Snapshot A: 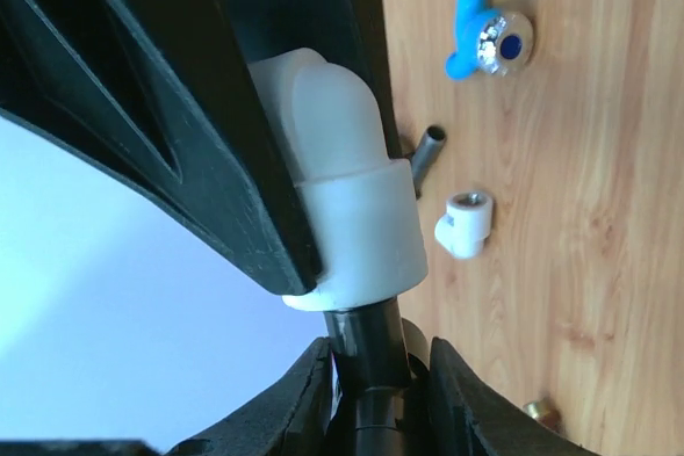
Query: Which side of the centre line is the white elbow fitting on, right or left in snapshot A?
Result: Right.
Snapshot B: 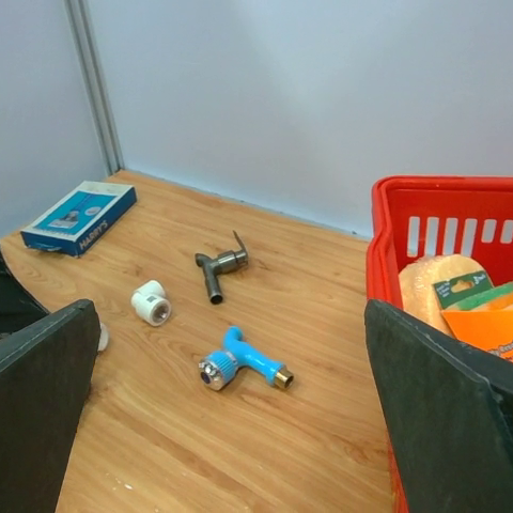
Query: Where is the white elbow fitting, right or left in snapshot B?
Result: Left.
